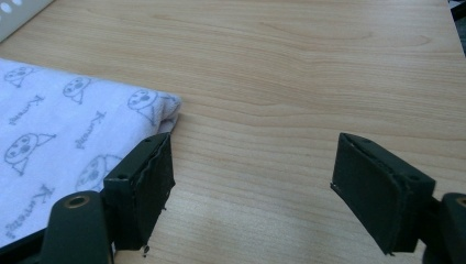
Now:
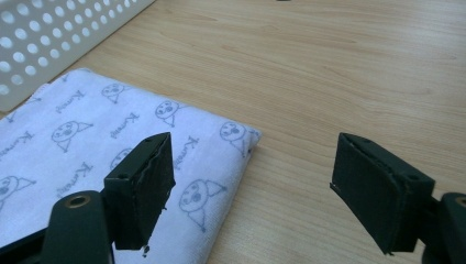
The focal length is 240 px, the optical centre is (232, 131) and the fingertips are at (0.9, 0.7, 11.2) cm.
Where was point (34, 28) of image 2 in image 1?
out of view
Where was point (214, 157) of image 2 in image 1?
[118, 129]
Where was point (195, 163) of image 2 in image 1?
[99, 138]
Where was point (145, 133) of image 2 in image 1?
[50, 115]
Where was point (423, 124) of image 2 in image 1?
[363, 69]
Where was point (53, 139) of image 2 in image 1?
out of view
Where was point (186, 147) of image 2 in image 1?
[92, 124]
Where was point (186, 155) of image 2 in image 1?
[92, 132]
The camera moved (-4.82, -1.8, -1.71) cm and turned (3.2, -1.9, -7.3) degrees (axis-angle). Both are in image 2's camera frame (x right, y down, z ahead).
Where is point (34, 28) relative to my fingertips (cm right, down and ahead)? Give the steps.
Same point in image 1: out of view, so can't triangulate
Depth by eye ≈ 22.6 cm
Right of the camera ≈ -18.8 cm
Down from the camera ≈ -9.9 cm
Offset = (right, down, depth) − fingertips = (-18.8, -9.9, 22.6) − (0.9, 0.7, 11.2) = (-19.7, -10.6, 11.4) cm
Between the fingers? no
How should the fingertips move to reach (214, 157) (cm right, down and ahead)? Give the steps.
Same point in image 1: (118, 129)
Lens distortion: small
Without the rotation = (118, 129) rotated by (-3.2, 1.9, 7.3) degrees = (128, 129)
Disparity in x = 128 − 214 = -86 px
Pixels from centre = 128 − 232 = -104 px
Depth = (focal length × move right − pixels from centre × move ahead) / disparity = (240 × (-4.82) − (-104) × (-1.71)) / (-86) = (-1156.8 − 177.84) / (-86) = -1334.64 / (-86) = 15.5 cm
Right of the camera = (x − centre x) × depth / focal length = (214 − 232) × 15.5 / 240 = -1.2 cm
Down from the camera = (y − centre y) × depth / focal length = (157 − 131) × 15.5 / 240 = 1.7 cm
Offset = (right, down, depth) − fingertips = (-1.2, 1.7, 15.5) − (0.9, 0.7, 11.2) = (-2.1, 1.0, 4.3) cm
Between the fingers? no
